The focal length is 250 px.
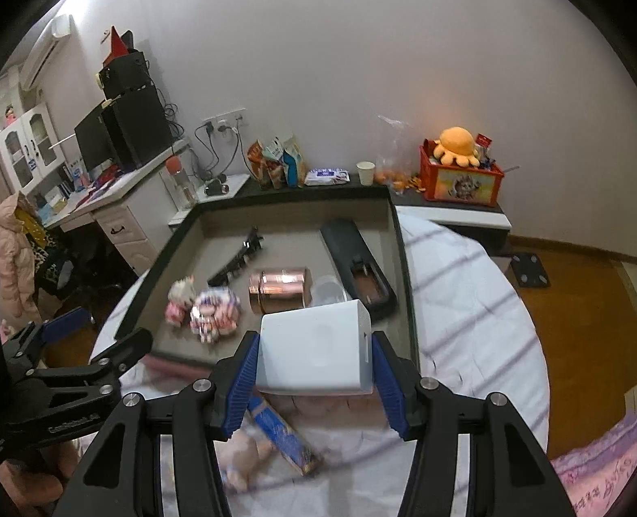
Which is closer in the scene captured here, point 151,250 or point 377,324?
point 377,324

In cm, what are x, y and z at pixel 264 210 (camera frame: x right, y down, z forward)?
(-7.4, -6.6, 33.7)

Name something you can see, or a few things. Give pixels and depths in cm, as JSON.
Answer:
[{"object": "white charger block", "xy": [318, 350], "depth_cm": 10.0}, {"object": "tray", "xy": [401, 256], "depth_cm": 22.1}]

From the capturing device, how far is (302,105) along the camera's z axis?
3.058 feet

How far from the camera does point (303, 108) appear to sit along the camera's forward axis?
945 mm

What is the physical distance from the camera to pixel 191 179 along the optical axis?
1.151m

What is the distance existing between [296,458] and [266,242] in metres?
0.261

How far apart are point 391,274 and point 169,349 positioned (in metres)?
0.260

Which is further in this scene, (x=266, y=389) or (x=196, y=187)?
(x=196, y=187)

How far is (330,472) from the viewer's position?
0.136 metres

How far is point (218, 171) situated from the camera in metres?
1.218

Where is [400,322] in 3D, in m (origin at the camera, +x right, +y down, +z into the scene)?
(0.075, 0.057, 0.213)

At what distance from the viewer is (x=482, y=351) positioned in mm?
183

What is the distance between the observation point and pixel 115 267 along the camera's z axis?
56.01 inches

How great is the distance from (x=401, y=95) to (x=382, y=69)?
0.442ft

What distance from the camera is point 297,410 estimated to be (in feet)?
0.586

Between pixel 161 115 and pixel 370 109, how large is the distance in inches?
38.55

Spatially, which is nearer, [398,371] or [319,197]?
[398,371]
